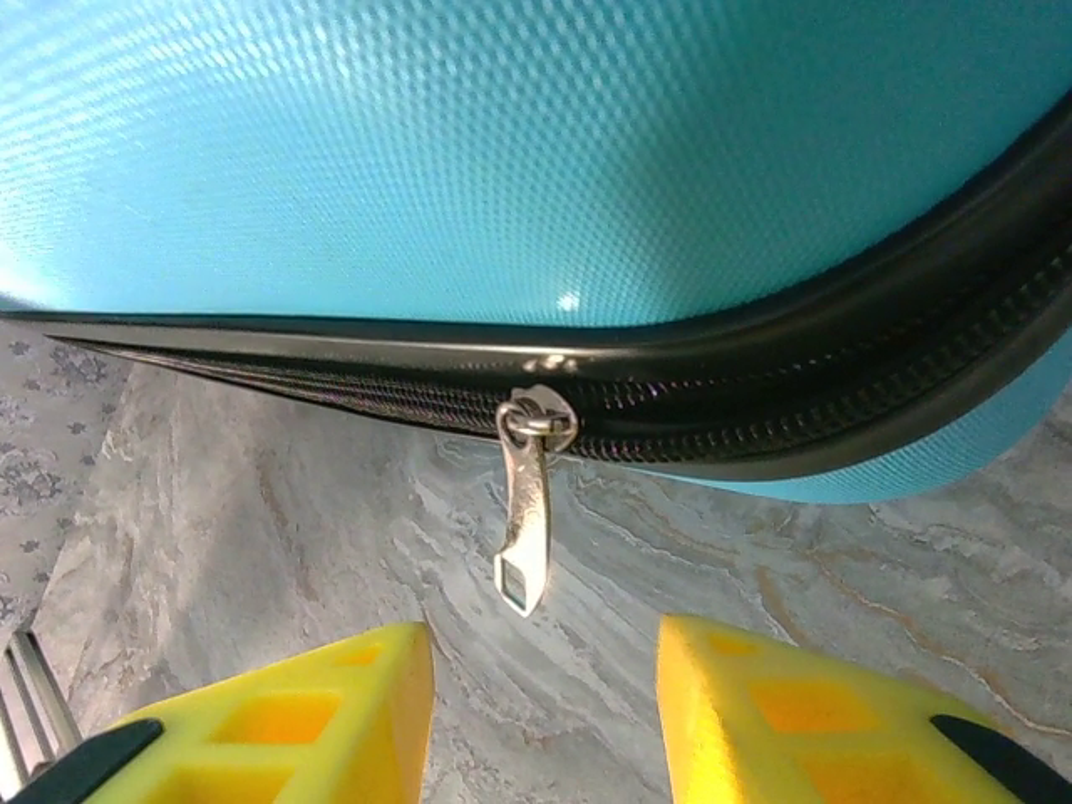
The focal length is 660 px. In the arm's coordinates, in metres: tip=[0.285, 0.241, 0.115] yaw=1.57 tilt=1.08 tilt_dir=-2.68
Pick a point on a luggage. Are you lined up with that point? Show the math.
Luggage: pixel (742, 243)
Where the gripper would land if it went straight down: (804, 678)
Offset right in the picture ≈ 0.047 m (measured parallel to the ground, though from here the point appears left of the landing spot)
Offset up in the picture ≈ 0.033 m
Picture right, in the arm's axes = (cos(yaw), sin(yaw)) = (cos(1.57), sin(1.57)) = (0.001, 1.000)
Picture up, in the arm's axes = (-sin(yaw), cos(yaw)) = (-1.000, 0.001)
Move = offset right · picture right + offset up · picture up = 0.047 · (0.001, 1.000) + 0.033 · (-1.000, 0.001) = (-0.033, 0.047) m
New position = tip + move = (0.285, 0.241) + (-0.033, 0.047) = (0.252, 0.288) m
Length of the move = √((-0.033)² + 0.047²) = 0.057 m
Lined up (within 0.02 m)? 0.057 ≥ 0.02, so no
